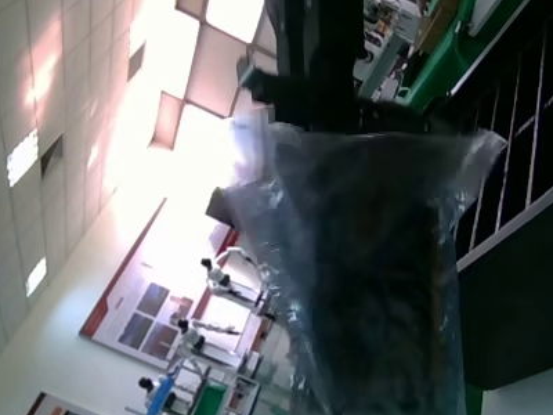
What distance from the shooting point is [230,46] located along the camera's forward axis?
8.307m

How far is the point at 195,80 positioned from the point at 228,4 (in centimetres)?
132.6

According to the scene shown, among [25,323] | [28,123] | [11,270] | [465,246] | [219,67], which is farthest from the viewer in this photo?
[219,67]

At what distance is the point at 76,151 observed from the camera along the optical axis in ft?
23.943

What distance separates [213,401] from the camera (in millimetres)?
6353

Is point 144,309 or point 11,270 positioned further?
point 144,309

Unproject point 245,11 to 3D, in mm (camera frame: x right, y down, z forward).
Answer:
(-427, -2787, 7975)

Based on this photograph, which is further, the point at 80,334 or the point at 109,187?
the point at 109,187

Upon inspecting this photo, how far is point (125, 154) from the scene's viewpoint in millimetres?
8917

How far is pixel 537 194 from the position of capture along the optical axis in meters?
0.395

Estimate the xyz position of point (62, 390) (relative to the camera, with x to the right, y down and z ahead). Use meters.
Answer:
(-2.789, 2.407, 7.178)

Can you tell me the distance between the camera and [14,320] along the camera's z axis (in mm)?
7378

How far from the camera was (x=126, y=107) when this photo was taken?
829.3 cm

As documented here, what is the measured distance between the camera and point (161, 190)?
903.9 centimetres

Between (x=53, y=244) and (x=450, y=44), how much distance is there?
7.084m

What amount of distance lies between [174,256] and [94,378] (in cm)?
209.4

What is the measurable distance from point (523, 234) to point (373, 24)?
4.494m

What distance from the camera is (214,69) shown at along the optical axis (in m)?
8.575

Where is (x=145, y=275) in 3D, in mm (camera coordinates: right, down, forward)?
(-1939, 1035, 8251)

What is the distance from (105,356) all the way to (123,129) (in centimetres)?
336.2

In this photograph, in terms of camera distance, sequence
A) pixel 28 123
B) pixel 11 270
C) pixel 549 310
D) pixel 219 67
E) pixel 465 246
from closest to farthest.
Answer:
pixel 549 310, pixel 465 246, pixel 28 123, pixel 11 270, pixel 219 67

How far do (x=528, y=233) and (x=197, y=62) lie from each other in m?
8.653

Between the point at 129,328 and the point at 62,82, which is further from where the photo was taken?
the point at 129,328
